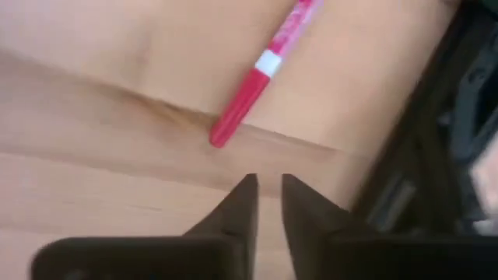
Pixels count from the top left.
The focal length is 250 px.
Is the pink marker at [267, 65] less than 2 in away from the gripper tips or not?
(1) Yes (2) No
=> (2) No
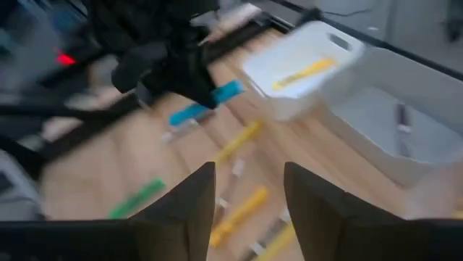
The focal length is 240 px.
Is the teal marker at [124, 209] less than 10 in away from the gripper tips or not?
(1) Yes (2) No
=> (2) No
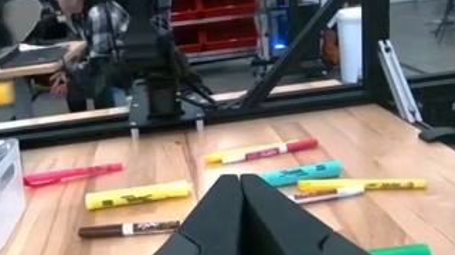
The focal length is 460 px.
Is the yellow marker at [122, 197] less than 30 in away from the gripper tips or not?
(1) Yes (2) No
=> (1) Yes
